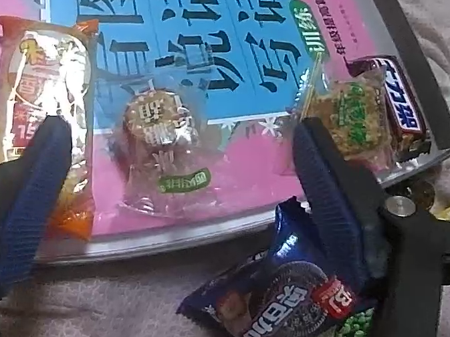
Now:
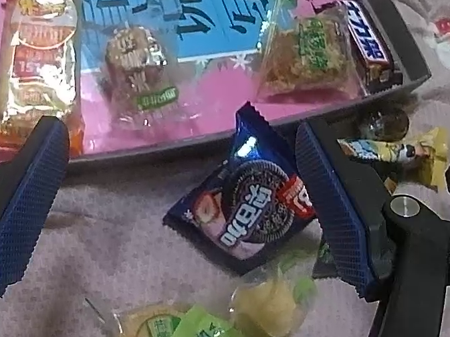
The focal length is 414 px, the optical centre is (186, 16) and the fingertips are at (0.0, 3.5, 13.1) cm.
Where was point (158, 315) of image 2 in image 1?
out of view
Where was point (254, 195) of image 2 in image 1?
[287, 295]
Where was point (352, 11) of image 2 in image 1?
[389, 72]
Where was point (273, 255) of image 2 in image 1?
out of view
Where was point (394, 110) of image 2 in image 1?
[422, 184]
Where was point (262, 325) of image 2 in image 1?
out of view
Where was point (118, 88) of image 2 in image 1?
[137, 164]
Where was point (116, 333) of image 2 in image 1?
out of view
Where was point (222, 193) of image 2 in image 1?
[252, 293]
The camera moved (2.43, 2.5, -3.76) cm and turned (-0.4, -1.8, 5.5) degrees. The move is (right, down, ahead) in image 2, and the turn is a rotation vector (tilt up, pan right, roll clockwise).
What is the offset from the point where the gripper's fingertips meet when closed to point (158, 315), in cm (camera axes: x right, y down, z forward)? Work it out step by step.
Same point in image 1: out of view, so can't triangulate
Estimated depth: about 13.8 cm
Right of the camera: about -1.1 cm
Down from the camera: about 12.4 cm
Offset = (right, down, depth) - fingertips = (-1.1, 12.4, 13.8) - (0.0, 3.5, 13.1) = (-1.1, 8.9, 0.7) cm
Would closing now pinch that exact spot? no
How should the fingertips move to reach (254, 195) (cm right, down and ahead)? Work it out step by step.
Same point in image 1: (287, 295)
Lens distortion: too large to triangulate
Estimated depth: about 16.9 cm
Right of the camera: about 3.0 cm
Down from the camera: about 7.9 cm
Offset = (right, down, depth) - fingertips = (3.0, 7.9, 16.9) - (0.0, 3.5, 13.1) = (3.0, 4.4, 3.8) cm
Would closing now pinch that exact spot? no
